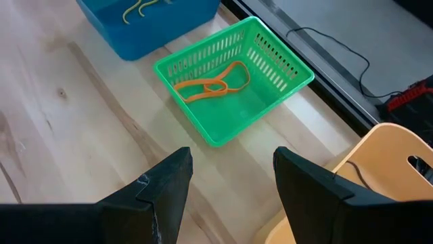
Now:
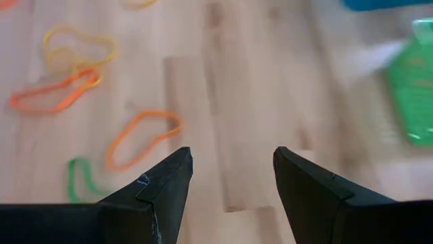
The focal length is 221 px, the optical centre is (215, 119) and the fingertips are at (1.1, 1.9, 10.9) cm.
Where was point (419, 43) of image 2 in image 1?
[168, 77]
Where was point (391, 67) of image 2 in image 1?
[172, 94]
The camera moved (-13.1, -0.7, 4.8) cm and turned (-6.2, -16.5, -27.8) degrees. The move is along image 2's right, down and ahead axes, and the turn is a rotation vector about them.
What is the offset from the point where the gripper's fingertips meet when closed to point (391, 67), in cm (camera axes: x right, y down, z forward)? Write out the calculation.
Same point in image 1: (172, 94)
Lens distortion: small
With the camera's turn undone = (172, 94) rotated by (6.2, 16.5, 27.8) degrees = (256, 68)
Parallax in x = 256 - 391 = -135 px
Pixels from centre = 256 - 215 = 41 px
Depth = (focal length * move right - pixels from centre * move ahead) / parallax = (221 * (-13.1) - 41 * 4.8) / (-135) = (-2895.1 - 196.8) / (-135) = -3091.9 / (-135) = 22.9 cm
Right of the camera ~ 18.5 cm
Down from the camera ~ -5.5 cm
Offset = (right, down, depth) - fingertips = (18.5, -5.5, 22.9) - (1.1, 1.9, 10.9) = (17.4, -7.4, 12.0) cm
Between the fingers? no
